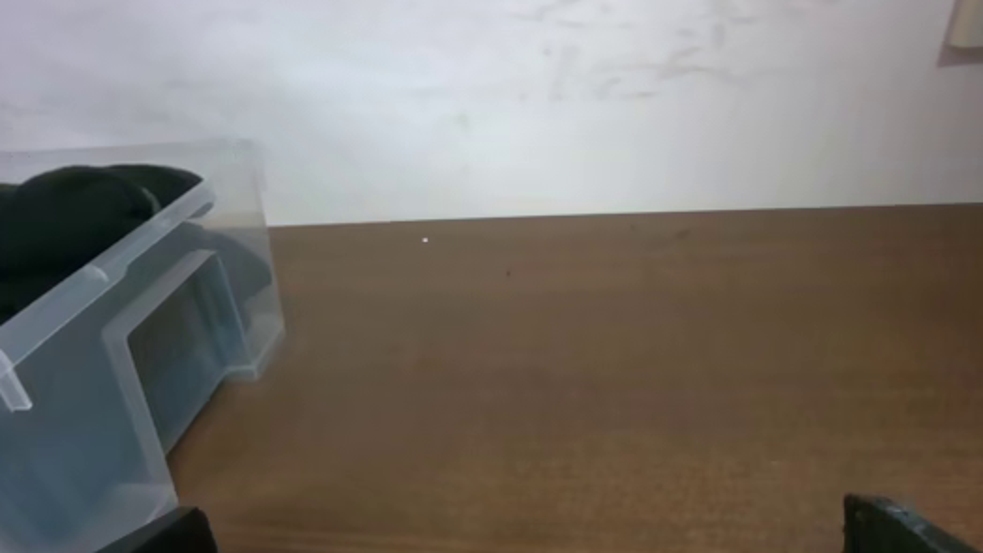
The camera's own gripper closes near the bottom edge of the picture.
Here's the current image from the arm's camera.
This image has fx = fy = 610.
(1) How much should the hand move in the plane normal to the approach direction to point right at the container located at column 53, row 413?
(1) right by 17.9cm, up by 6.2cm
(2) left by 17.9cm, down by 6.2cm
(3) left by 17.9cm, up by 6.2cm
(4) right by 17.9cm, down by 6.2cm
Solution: 2
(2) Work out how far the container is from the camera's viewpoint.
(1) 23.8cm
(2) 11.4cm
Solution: 1
